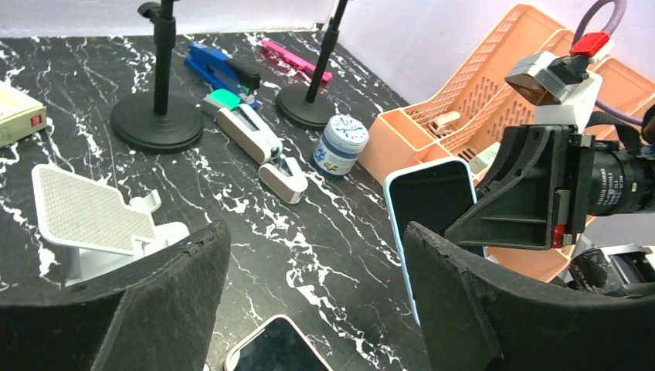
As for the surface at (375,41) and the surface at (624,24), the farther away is the surface at (375,41).
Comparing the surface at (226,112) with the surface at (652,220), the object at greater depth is the surface at (652,220).
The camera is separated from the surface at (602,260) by 40.4 centimetres.
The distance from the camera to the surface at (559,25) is 56.8 centimetres.
